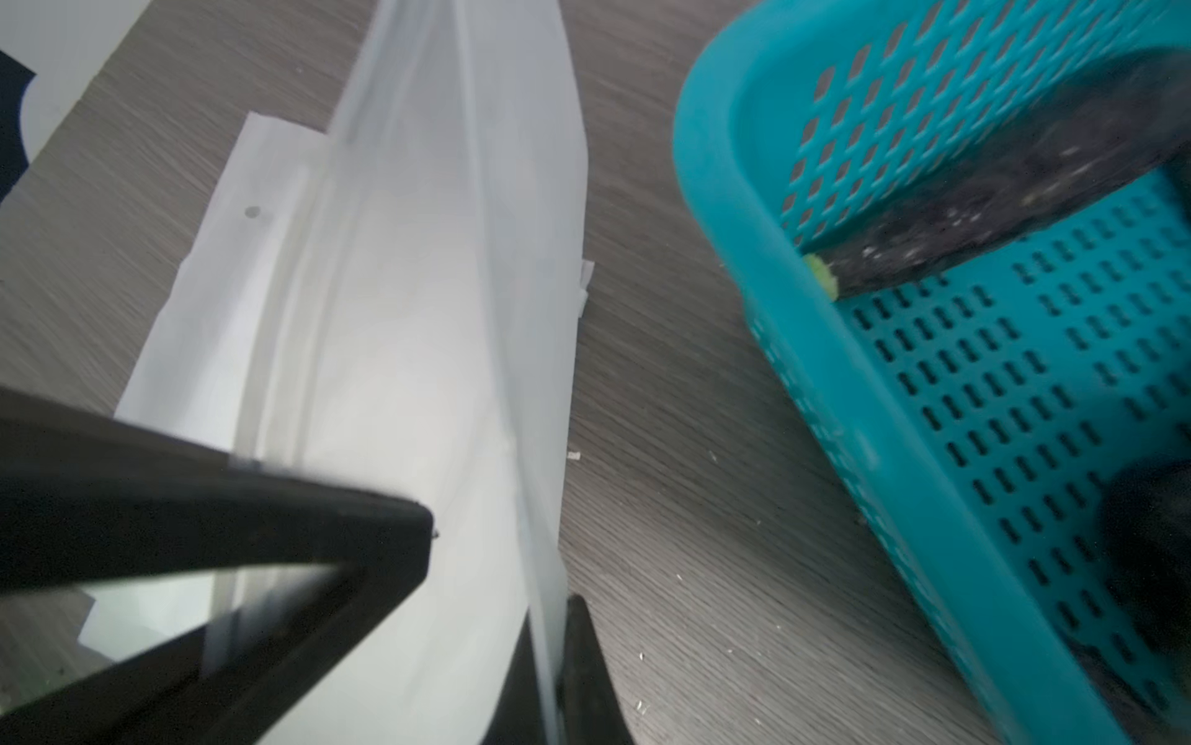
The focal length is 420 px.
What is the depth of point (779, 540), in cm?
17.1
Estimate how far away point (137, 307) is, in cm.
24.1
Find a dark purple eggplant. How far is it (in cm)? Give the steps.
Location: (899, 236)
Opposite edges: (988, 138), (1039, 228)
Size in pixels = sqrt((1039 - 988)**2 + (228 - 138)**2) = 103 px
Physical size ~ 3.5 cm
Depth = focal length * physical size / size in pixels = 420 * 3.5 / 103 = 14.3 cm
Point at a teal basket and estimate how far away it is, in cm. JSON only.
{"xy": [982, 386], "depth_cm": 16.8}
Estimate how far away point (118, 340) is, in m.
0.238
